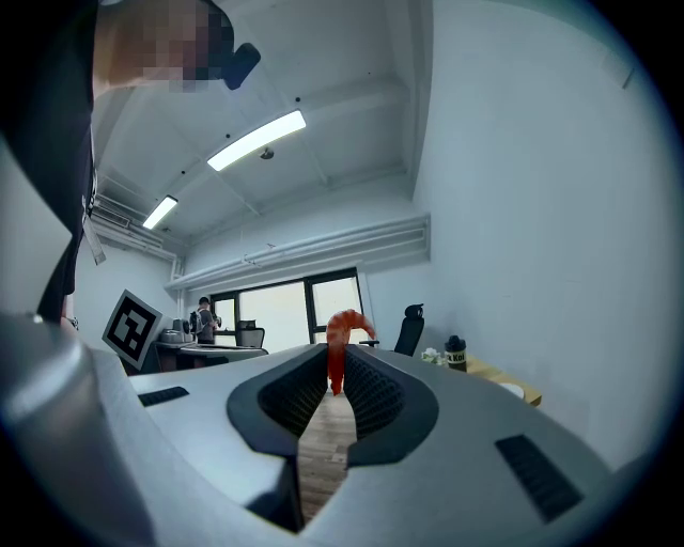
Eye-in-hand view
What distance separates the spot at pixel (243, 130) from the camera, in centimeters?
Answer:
153.3 centimeters.
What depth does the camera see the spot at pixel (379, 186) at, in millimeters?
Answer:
2390 millimeters.
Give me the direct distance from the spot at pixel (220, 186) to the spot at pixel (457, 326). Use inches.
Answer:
156.5 inches.
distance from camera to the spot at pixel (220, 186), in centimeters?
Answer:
222.2 centimeters.
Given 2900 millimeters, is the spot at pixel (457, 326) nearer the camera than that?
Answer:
Yes.
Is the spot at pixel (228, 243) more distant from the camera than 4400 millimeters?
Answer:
No.
